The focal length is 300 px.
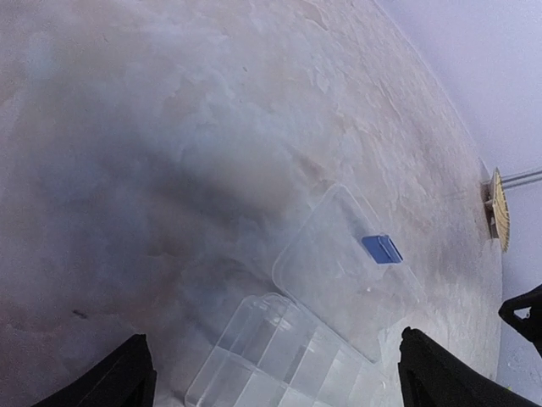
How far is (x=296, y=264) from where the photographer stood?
0.154 meters

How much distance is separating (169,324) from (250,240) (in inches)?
2.09

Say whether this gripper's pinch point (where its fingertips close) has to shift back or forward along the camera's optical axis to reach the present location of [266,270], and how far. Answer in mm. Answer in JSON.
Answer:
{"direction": "forward", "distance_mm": 46}

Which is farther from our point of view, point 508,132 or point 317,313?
point 508,132

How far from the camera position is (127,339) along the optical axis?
8.8cm

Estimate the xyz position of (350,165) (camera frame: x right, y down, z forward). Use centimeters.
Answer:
(5.5, -2.7, 20.4)

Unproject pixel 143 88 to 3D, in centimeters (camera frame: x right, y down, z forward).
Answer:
(-5.6, -5.1, 11.7)

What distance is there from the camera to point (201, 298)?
11.7cm

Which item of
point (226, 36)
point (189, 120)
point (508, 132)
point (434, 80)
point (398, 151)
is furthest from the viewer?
point (508, 132)

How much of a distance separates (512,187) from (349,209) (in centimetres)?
87.9

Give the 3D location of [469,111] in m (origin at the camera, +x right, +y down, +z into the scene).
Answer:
(0.445, -0.208, 0.551)

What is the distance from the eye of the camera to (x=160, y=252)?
0.110 m

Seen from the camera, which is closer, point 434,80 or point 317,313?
point 317,313

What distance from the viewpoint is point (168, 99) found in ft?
0.407

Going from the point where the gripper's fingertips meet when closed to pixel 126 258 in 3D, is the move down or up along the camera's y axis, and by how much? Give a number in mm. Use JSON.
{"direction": "up", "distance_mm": 31}

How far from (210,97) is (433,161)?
0.301m

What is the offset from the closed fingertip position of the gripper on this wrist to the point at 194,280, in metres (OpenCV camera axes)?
(-0.033, -0.020, 0.022)

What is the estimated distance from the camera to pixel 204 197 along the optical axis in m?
0.127

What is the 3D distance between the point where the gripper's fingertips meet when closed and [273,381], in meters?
0.050

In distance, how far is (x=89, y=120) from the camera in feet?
0.325

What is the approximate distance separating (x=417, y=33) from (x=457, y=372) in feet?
1.765

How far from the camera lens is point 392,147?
25.7cm

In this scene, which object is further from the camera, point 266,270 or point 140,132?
point 266,270

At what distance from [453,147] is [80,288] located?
0.516 m

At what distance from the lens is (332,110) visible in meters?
0.204

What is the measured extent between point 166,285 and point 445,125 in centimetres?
48.2

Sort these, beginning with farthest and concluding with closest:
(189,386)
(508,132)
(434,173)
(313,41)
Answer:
(508,132) > (434,173) > (313,41) > (189,386)
